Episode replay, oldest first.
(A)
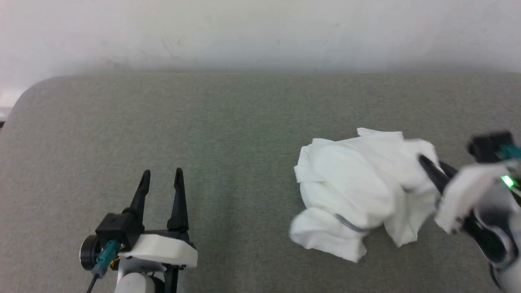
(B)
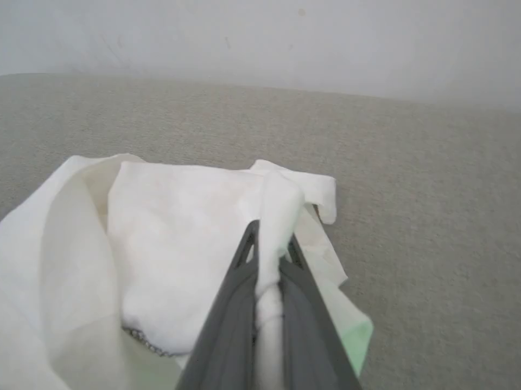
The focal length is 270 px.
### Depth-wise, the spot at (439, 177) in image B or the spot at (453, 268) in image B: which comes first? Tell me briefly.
The spot at (453, 268) in image B is closer to the camera.

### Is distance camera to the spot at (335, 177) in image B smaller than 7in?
nope

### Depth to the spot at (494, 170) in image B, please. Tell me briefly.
The camera is 9.1in from the spot at (494, 170) in image B.

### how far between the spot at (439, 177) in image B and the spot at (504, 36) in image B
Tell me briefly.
Estimated: 9.5in.

